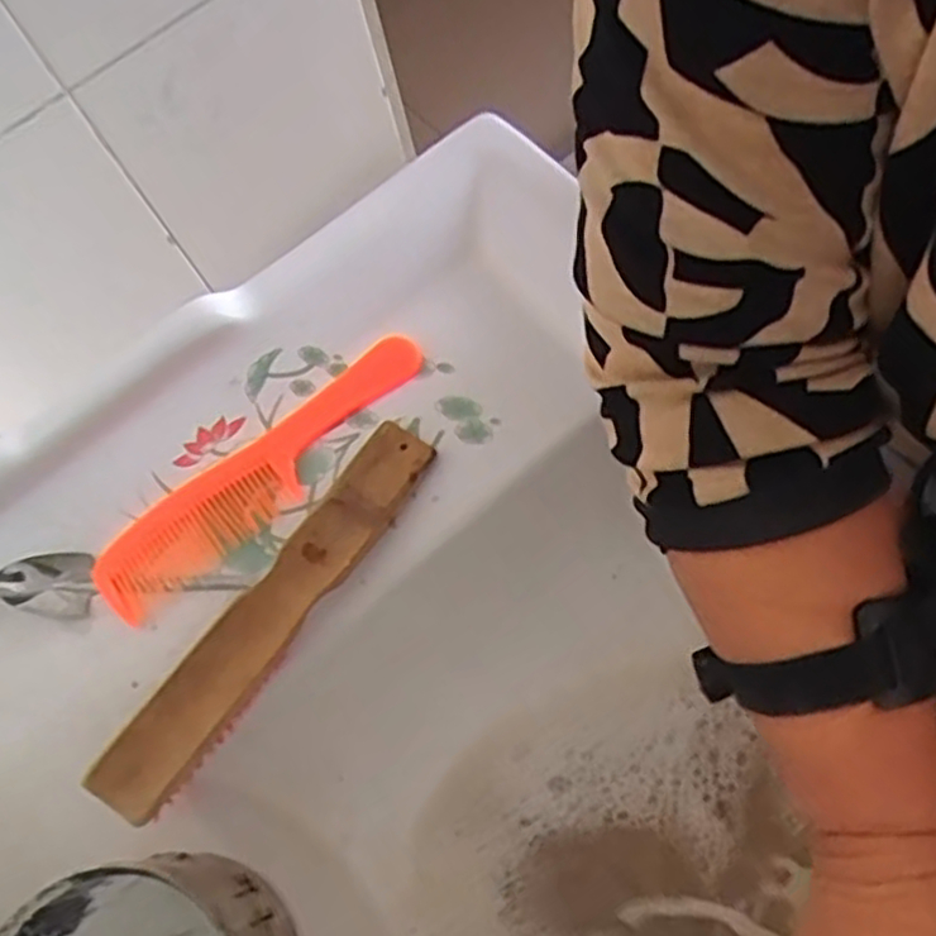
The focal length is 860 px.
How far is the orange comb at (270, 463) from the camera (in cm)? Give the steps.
Edges: (103, 599), (423, 353)
True size across the line of sight ≈ 20.5 cm
Apparent size = √((423 − 103)² + (599 − 353)²) = 404 px
Distance = focal length × true size ÷ apparent size = 860 × 20.5 ÷ 404 = 43.6 cm
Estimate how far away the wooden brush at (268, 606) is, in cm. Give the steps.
Edges: (422, 439), (109, 808)
True size across the line of sight ≈ 22.5 cm
Apparent size = √((422 − 109)² + (808 − 439)²) = 484 px
Distance = focal length × true size ÷ apparent size = 860 × 22.5 ÷ 484 = 40.0 cm
